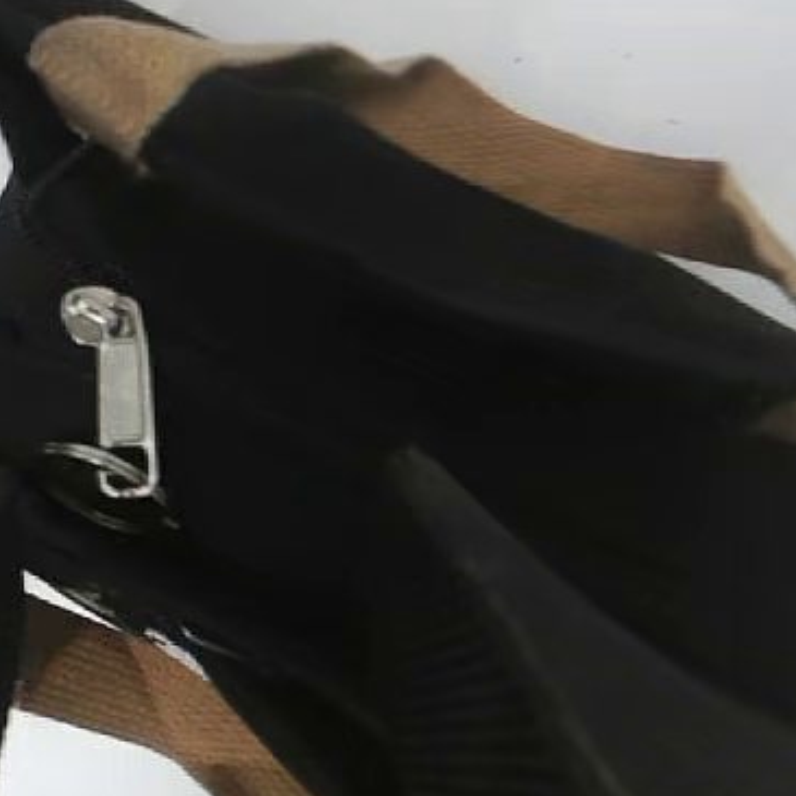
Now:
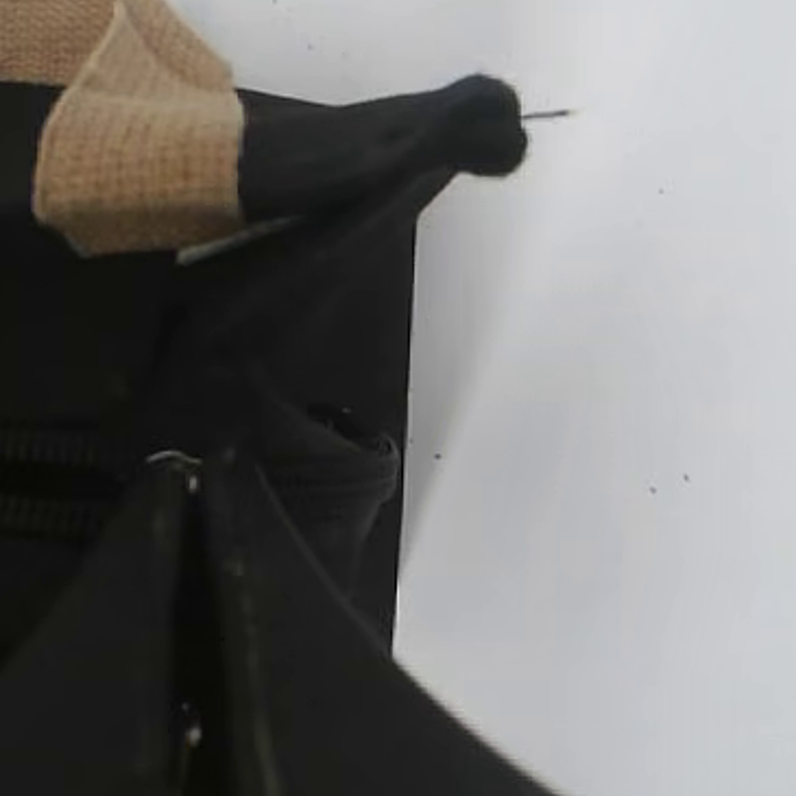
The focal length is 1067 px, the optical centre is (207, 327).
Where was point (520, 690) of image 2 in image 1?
out of view
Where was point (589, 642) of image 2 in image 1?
out of view
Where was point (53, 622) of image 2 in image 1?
on the gripper
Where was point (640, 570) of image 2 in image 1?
out of view
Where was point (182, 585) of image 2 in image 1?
on the gripper
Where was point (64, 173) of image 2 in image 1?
out of view
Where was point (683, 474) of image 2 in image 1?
out of view
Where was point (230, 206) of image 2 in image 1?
out of view
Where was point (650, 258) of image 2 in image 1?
out of view
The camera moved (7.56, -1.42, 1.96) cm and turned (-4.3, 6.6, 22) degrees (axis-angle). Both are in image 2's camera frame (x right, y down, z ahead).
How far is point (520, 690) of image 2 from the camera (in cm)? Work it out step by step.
Match in image 1: out of view, so can't triangulate
Estimated depth ≈ 30.7 cm
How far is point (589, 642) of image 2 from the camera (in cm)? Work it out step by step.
Match in image 1: out of view, so can't triangulate
Estimated depth ≈ 30.5 cm
